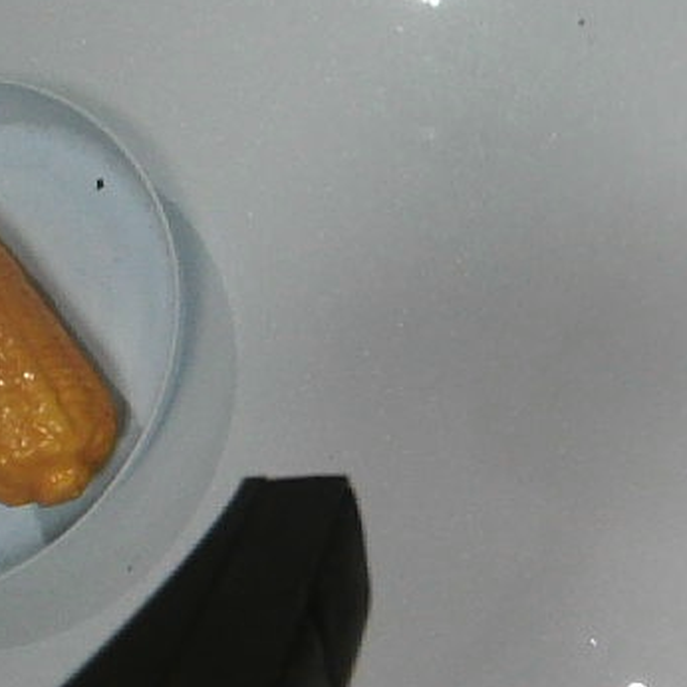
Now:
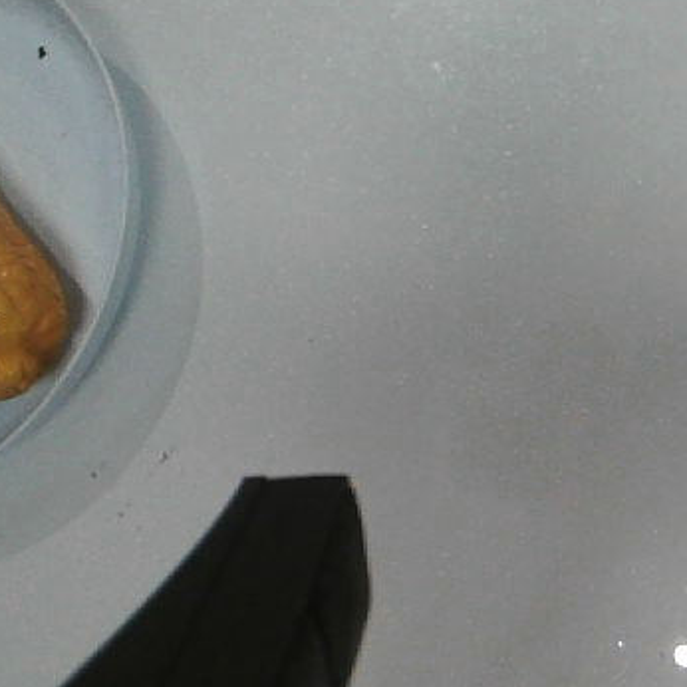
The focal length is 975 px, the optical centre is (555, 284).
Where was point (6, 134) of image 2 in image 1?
[64, 256]
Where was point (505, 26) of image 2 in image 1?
[514, 187]
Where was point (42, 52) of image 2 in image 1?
[100, 184]
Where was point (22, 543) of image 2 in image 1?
[63, 629]
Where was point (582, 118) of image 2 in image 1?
[579, 272]
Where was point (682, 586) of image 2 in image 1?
out of view
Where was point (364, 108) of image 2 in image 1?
[387, 251]
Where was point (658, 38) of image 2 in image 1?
[647, 206]
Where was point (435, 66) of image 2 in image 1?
[452, 218]
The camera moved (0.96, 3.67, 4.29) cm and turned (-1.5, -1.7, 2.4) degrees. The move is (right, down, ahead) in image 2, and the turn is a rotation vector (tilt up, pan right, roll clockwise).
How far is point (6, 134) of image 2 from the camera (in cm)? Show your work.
Match in image 1: (64, 256)
Lens distortion: too large to triangulate
Depth ≈ 32.2 cm
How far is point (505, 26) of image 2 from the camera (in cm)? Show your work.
Match in image 1: (514, 187)
Lens distortion: small
Corrected for the turn = (514, 187) rotated by (1.5, 1.7, -2.4) degrees = (538, 162)
Disparity in y = 162 - 26 = 136 px
Pixels from centre = 162 - 284 = -122 px
Depth = (focal length * move down - pixels from centre * move ahead) / disparity = (975 * 3.67 - (-122) * 4.29) / 136 = (3578.25 - (-523.38)) / 136 = 4101.63 / 136 = 30.2 cm
